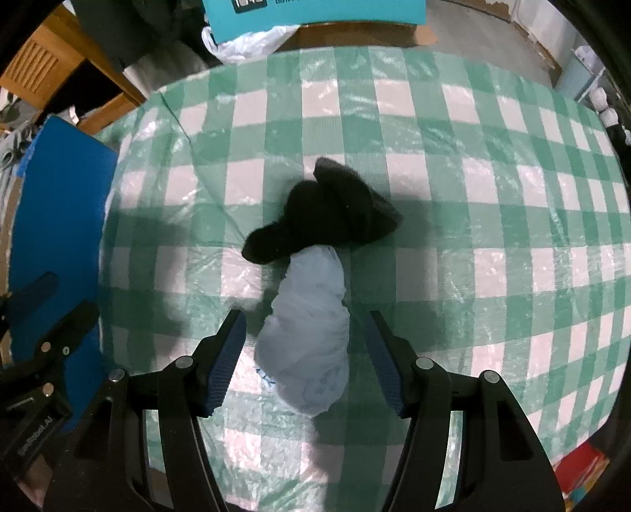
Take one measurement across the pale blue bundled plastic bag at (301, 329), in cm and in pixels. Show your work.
Actual size ≈ 4.5 cm
Endpoints: (261, 329), (348, 331)
Apparent size = sqrt((348 - 261)^2 + (331 - 329)^2) = 87 px
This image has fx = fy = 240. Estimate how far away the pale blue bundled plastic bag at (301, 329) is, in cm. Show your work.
Distance from the camera = focal length * actual size / apparent size = 240 * 4.5 / 87 = 12.4 cm
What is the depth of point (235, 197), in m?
0.169
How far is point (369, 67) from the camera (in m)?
0.151
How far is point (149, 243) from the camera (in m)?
0.168
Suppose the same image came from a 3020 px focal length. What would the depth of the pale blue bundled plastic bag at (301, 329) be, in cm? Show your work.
Distance from the camera = focal length * actual size / apparent size = 3020 * 4.5 / 87 = 156.2 cm
